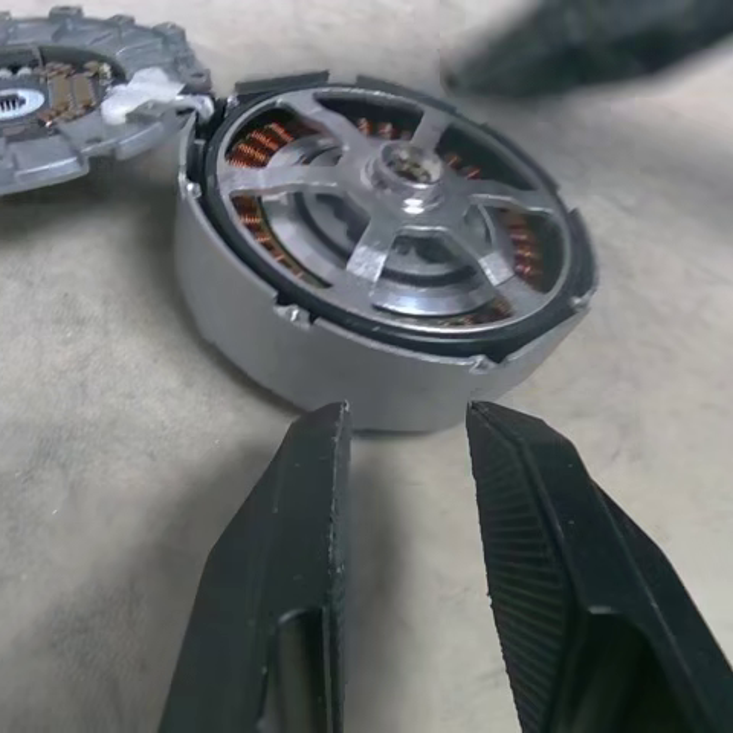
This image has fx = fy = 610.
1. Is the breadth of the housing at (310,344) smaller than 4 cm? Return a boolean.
False
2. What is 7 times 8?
56
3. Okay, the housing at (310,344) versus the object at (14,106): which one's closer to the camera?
housing
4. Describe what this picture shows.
A gripper with black jaws faces a round silver motor-like part with copper windings on a pale grey surface, with another round metal part beside it and a blurry dark object at the top right.
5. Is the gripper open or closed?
It is open.
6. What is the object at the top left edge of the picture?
It is a flat, round grey metal part with a notched rim, only partly in view.
